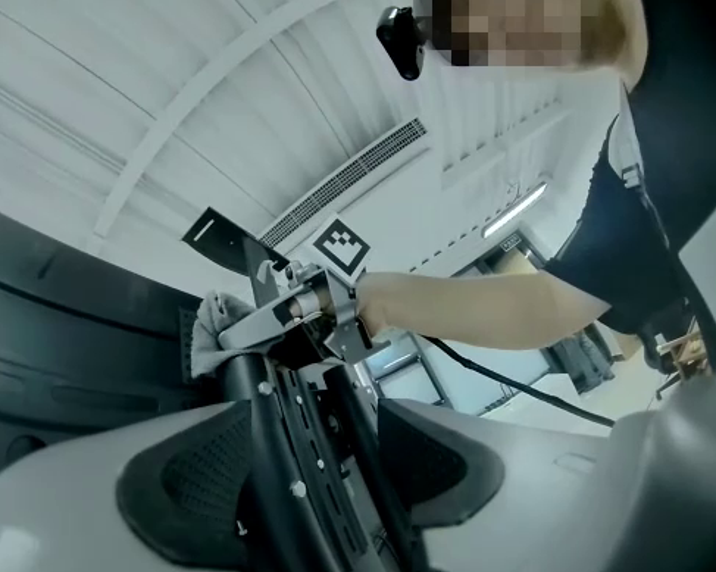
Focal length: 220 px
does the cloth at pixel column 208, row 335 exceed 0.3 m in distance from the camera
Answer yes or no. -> No.
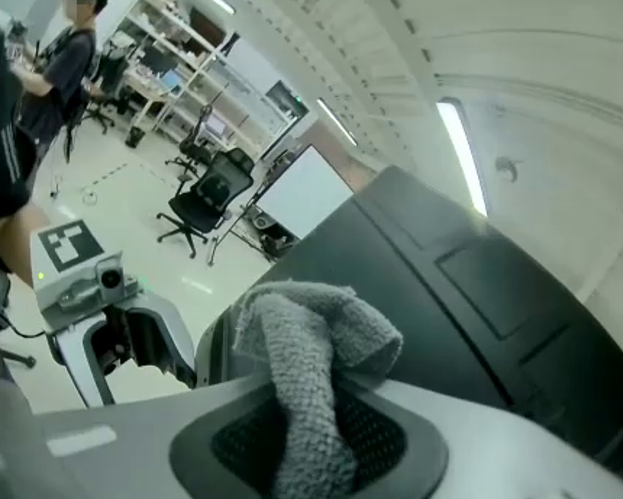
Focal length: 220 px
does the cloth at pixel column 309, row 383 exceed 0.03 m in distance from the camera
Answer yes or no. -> Yes.
